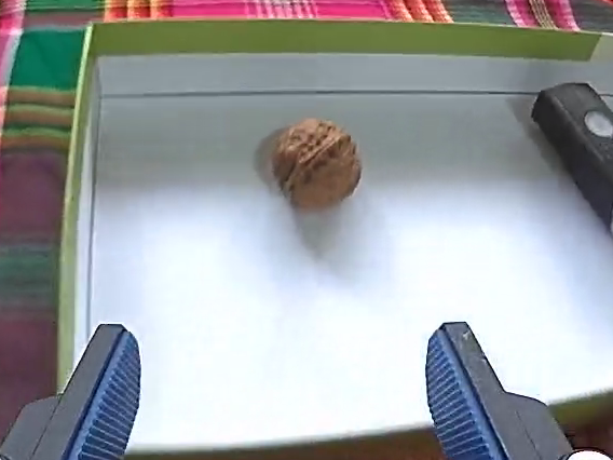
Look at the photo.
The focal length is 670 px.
Q1. gripper aperture needed for the brown wrinkled walnut at (314, 159) in cm? Round it. Tell me briefly.
A1. Maybe 3 cm.

Q2. Tell me the distance from the camera to the brown wrinkled walnut at (314, 159). Use cm. Round it. Tell me briefly.
A2. 20 cm from the camera.

Q3. Tell me the distance from the camera to the white tray at (278, 329). Use cm. Round it. Tell me briefly.
A3. Maybe 19 cm.

